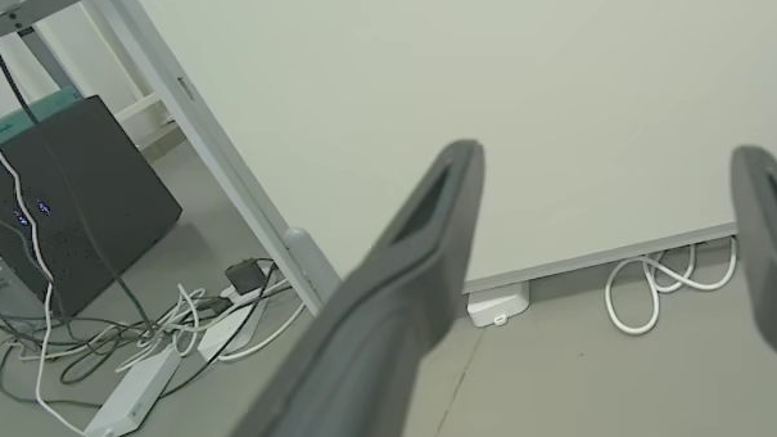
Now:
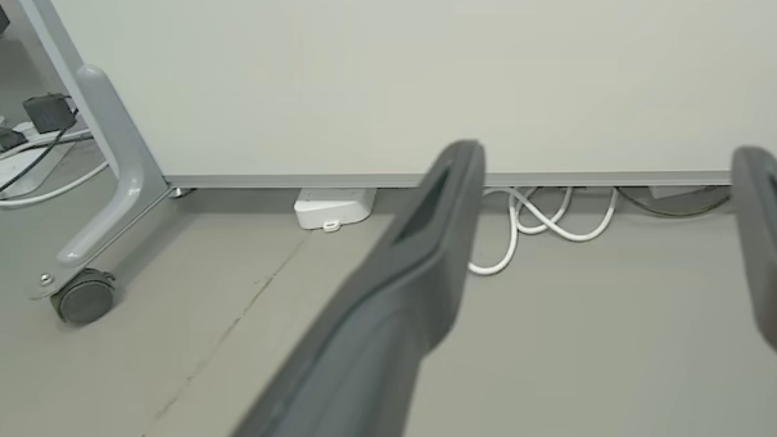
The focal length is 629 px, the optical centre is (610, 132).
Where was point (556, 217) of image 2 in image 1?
[688, 273]
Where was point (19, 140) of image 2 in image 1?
[227, 304]
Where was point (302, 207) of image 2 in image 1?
[474, 309]
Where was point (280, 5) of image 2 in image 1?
[435, 148]
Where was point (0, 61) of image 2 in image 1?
[183, 244]
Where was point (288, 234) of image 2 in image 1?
[467, 334]
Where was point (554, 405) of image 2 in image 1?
[725, 429]
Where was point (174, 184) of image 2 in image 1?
hidden
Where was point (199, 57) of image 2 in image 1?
[377, 202]
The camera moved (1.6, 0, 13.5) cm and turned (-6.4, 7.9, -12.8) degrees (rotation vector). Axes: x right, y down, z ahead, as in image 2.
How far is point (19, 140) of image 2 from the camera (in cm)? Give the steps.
In image 1: (227, 304)
Lens distortion: too large to triangulate
Depth ~ 110.3 cm
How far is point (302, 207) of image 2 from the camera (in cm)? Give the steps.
In image 1: (474, 309)
Lens distortion: small
With the camera's turn undone = (474, 309) rotated by (6.4, -7.9, 12.8) degrees = (355, 197)
Shift in x = 355 - 302 = 53 px
Pixels from centre = 355 - 610 = -255 px
Depth = (focal length * move right - pixels from centre * move ahead) / shift = (629 * 1.6 - (-255) * 13.5) / 53 = (1006.4 - (-3442.5)) / 53 = 4448.9 / 53 = 83.9 cm
